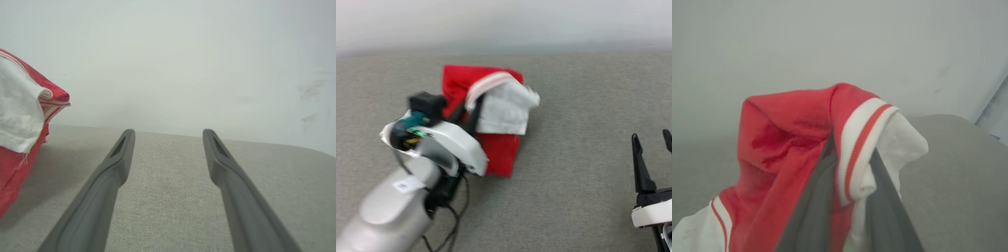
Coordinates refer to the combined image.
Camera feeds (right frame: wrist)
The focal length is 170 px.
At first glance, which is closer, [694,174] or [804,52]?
[694,174]

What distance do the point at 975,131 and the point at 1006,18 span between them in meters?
0.462

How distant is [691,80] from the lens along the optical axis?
41.1cm

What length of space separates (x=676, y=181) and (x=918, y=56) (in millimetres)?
663

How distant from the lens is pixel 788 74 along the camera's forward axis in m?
0.463

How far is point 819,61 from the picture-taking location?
0.463 meters

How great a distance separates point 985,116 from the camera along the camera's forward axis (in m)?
0.870

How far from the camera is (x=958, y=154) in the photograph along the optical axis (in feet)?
1.305

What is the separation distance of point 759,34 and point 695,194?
1.107 ft

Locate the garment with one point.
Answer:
(787,123)

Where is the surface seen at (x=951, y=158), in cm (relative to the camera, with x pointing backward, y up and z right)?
(-38.0, -7.9, 26.3)

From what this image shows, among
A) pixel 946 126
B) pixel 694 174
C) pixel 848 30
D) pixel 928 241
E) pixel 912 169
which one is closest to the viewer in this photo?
pixel 928 241

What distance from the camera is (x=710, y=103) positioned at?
1.489 feet

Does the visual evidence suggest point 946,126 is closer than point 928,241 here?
No

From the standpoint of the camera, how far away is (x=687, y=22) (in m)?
0.348

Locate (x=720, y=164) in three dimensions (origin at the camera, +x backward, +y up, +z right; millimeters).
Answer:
(-311, -66, -206)

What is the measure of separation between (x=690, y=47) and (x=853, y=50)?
1.225 feet

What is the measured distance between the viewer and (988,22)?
532mm
